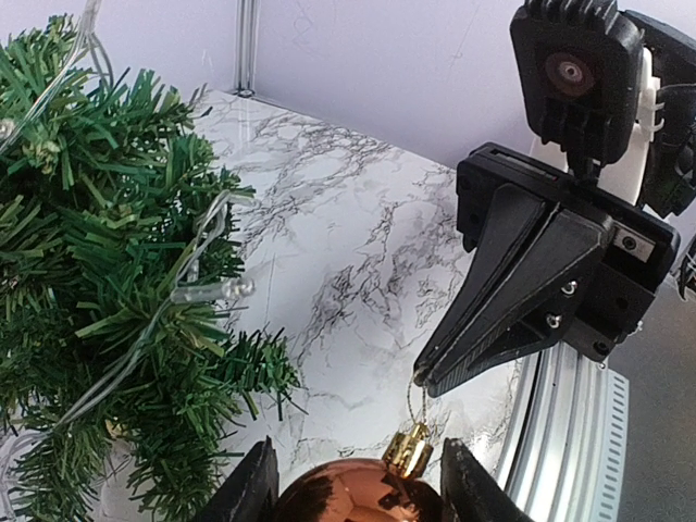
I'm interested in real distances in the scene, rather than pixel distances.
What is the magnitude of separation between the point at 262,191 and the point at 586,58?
0.443 meters

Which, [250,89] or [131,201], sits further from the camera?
[250,89]

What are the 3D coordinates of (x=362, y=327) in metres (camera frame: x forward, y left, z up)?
(0.354, -0.008, -0.058)

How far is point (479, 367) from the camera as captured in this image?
0.418 feet

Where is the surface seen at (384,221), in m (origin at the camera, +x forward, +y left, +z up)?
(0.469, -0.038, 0.061)

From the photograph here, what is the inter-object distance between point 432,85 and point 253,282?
473 millimetres

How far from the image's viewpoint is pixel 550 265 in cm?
11.0

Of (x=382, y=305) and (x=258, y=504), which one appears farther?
(x=382, y=305)

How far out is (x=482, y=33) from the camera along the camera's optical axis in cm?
49.1

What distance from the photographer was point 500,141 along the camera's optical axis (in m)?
0.594

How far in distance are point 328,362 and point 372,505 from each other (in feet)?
0.838

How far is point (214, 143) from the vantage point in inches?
21.26

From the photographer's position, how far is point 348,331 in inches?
13.75

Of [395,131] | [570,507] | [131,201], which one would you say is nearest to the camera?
[131,201]

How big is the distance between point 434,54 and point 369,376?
0.535 meters

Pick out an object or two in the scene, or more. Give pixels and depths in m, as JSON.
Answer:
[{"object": "metal frame rail", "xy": [566, 435], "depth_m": 0.303}, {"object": "shiny copper-red bauble", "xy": [353, 495], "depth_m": 0.074}]

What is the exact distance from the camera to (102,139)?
0.092 m

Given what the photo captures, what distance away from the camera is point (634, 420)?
0.318 metres
